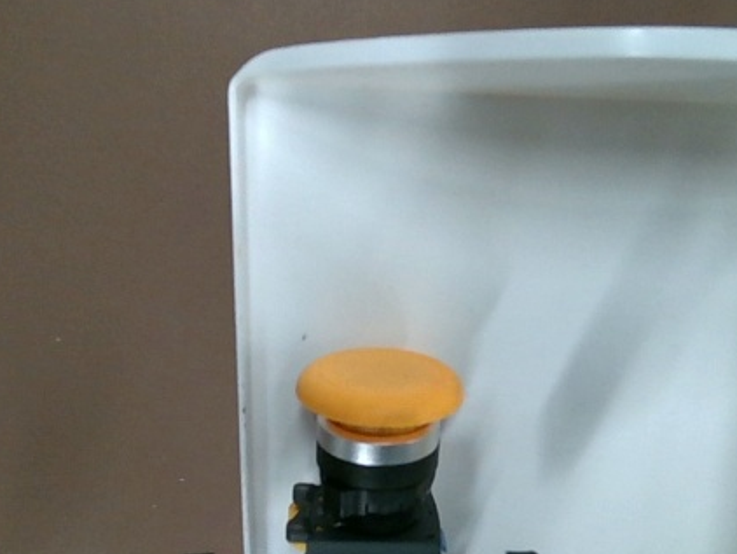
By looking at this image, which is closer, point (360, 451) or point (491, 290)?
point (360, 451)

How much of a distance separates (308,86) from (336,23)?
0.651ft

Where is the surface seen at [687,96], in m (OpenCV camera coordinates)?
(0.082, -0.046, 0.172)

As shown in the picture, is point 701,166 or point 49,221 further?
point 49,221

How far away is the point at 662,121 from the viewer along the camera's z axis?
183 millimetres

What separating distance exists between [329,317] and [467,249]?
4.6 centimetres

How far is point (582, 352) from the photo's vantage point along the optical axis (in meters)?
0.204

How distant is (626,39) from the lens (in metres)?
0.131

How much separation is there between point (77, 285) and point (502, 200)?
0.924 ft

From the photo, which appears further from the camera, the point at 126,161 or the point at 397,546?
the point at 126,161

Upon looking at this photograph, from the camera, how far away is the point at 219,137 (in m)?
0.377

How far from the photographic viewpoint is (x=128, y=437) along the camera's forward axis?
406 millimetres

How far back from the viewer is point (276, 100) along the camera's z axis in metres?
0.191

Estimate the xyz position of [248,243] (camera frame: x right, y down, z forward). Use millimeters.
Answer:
(-34, -9, 199)

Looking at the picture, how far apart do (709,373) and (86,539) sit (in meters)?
0.380

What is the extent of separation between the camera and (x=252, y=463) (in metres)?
0.209

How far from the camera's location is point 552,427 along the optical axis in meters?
0.211
